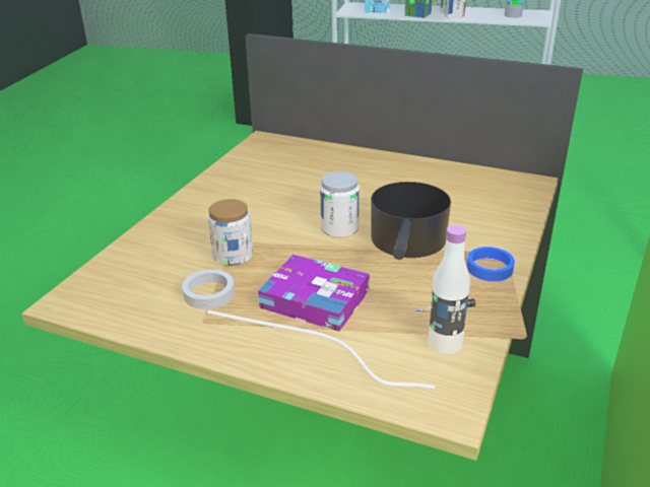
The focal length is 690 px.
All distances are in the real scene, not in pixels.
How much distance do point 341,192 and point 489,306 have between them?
0.389 meters

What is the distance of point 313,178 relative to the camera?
1763mm

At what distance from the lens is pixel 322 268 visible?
4.373 feet

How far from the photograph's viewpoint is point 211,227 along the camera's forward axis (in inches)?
54.47

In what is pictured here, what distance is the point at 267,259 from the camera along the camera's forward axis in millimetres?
1441

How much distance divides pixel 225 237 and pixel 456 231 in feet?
1.656

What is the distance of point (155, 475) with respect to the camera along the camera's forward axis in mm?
1711

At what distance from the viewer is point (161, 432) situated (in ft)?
6.002

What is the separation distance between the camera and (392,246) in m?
1.433

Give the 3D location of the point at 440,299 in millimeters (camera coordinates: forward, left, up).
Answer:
(1128, -189, -93)

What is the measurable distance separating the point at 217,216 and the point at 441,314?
493mm

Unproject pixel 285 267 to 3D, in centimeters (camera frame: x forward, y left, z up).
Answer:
(133.8, 7.6, -4.7)

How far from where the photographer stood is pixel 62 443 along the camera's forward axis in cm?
180.2

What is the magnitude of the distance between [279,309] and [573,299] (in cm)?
137.7

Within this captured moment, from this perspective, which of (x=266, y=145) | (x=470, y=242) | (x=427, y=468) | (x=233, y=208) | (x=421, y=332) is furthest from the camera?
(x=266, y=145)

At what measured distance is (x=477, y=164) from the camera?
181.1cm

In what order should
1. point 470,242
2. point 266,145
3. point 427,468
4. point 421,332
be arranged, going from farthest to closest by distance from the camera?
1. point 266,145
2. point 427,468
3. point 470,242
4. point 421,332

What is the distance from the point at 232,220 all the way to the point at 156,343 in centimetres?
29.0

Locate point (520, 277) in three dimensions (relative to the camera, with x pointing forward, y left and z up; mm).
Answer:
(1373, -391, -68)

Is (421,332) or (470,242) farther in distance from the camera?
(470,242)

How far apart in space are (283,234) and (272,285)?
0.259m

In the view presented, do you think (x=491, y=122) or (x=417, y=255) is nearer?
(x=417, y=255)
